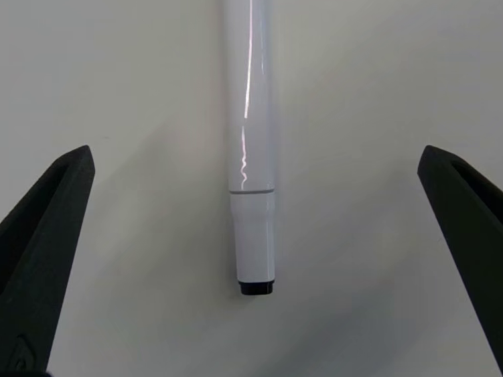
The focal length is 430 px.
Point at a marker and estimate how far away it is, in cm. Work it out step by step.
Position in the image: (249, 134)
Edges: (227, 114), (273, 113)
Size in pixels = sqrt((273 - 227)^2 + (114 - 113)^2) = 46 px
Actual size: about 1.7 cm
Distance = focal length * actual size / size in pixels = 430 * 1.7 / 46 = 15.9 cm
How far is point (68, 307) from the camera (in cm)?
17.6
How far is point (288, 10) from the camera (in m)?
0.158
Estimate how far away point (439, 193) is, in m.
0.112
